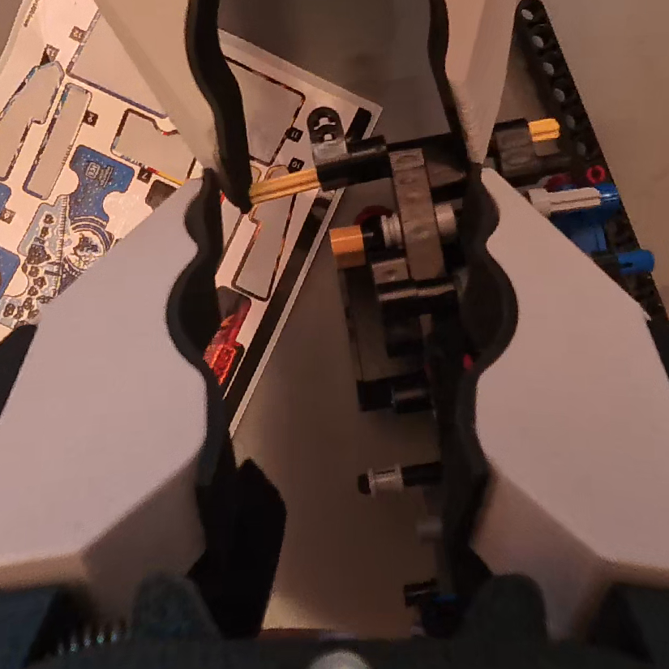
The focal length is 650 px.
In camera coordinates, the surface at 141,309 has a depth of 94 mm.
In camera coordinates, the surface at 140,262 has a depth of 102 mm.
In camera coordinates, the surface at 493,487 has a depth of 72 mm.
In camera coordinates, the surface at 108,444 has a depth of 76 mm.
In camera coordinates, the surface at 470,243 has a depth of 128 mm.
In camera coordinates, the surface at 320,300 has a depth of 187 mm.
